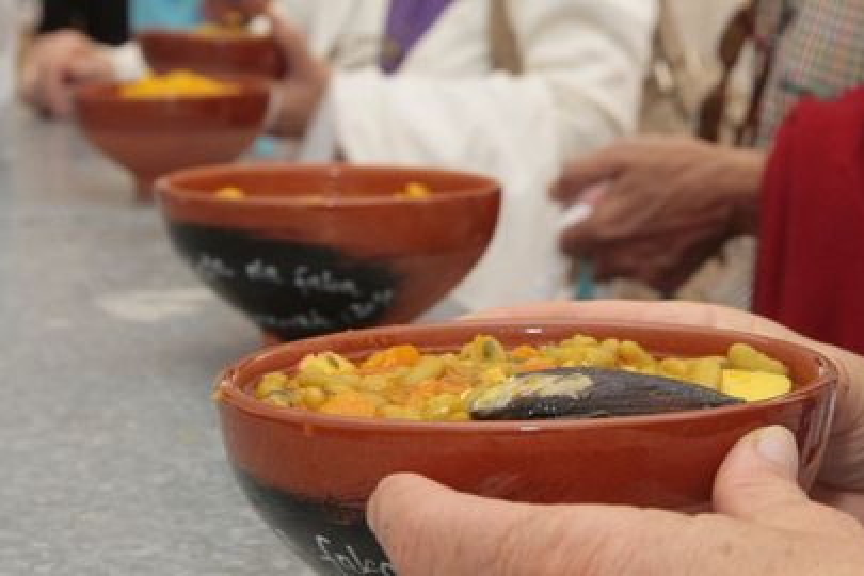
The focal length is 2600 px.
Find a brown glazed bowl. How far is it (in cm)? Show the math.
Pixel: (327, 242)
Opposite edges: (173, 237), (489, 242)
Apparent span = sqrt((489 - 173)^2 + (242 - 237)^2) = 316 px
Real span ≈ 13.8 cm
Distance from the camera = focal length * real span / apparent span = 2600 * 13.8 / 316 = 113.5 cm
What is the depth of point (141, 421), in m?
1.091
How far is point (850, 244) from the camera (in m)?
1.583
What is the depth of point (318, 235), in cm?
110.8
